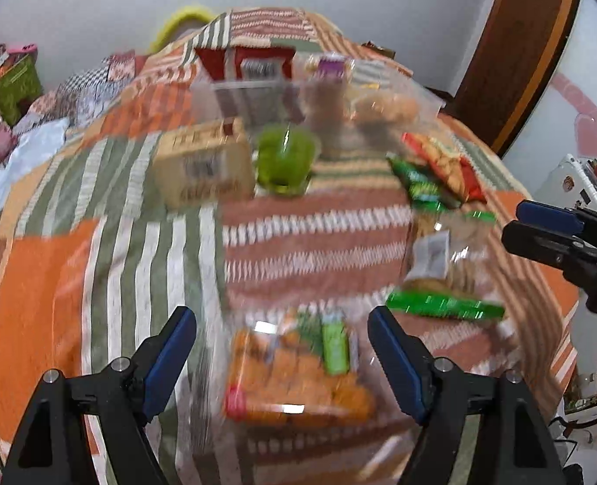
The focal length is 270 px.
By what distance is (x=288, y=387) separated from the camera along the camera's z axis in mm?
114

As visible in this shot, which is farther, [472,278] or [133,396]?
[472,278]

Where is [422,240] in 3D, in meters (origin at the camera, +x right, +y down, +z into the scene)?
(0.088, -0.001, 0.175)

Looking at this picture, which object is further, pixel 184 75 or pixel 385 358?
pixel 184 75

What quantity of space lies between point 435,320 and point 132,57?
3.616 feet

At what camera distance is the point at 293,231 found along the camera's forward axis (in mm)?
196

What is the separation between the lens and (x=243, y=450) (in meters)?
0.108

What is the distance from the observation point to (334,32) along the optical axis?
0.629 m

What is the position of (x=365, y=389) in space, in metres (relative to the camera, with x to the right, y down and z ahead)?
(0.034, 0.073, 0.116)

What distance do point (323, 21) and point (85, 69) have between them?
2.764 ft

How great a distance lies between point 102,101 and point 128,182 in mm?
783

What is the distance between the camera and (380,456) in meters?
0.106

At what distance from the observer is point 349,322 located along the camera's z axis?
160 mm

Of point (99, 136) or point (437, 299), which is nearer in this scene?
point (437, 299)

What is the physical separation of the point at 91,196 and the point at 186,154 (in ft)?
0.375

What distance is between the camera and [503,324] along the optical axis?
0.150 meters

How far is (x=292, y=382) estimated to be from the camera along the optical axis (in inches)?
4.57

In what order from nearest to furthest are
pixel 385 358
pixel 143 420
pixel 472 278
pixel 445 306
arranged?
pixel 143 420 < pixel 385 358 < pixel 445 306 < pixel 472 278

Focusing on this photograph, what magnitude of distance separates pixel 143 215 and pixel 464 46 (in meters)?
2.568

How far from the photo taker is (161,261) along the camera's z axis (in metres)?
0.170

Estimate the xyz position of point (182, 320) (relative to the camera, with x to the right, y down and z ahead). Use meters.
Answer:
(-0.044, 0.030, 0.093)

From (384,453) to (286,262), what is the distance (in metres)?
0.137

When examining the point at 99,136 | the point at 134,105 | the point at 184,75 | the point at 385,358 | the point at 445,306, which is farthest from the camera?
the point at 184,75
